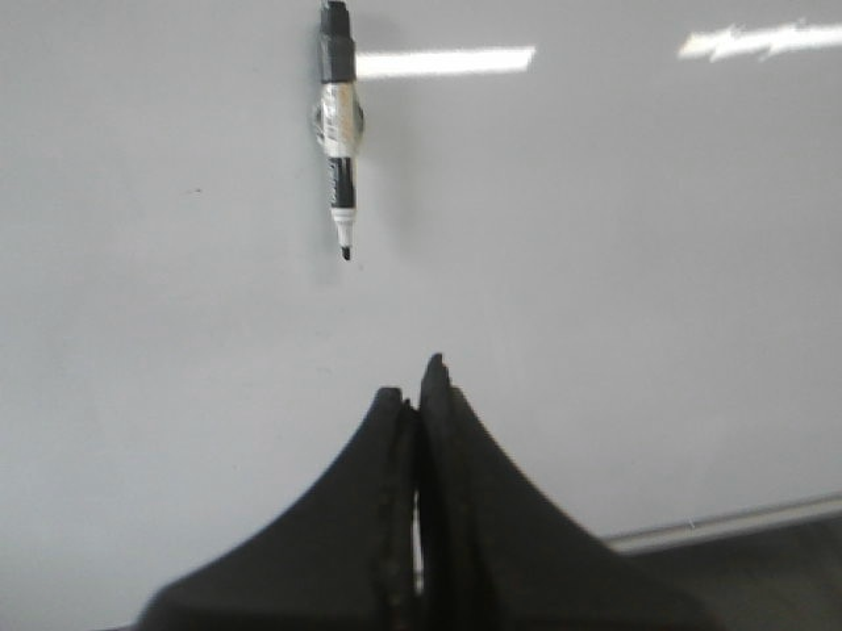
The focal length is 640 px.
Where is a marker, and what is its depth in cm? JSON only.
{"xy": [340, 125], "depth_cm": 35.6}
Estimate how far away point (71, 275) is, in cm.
37.0
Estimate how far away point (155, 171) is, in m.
0.365
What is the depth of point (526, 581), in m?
0.062
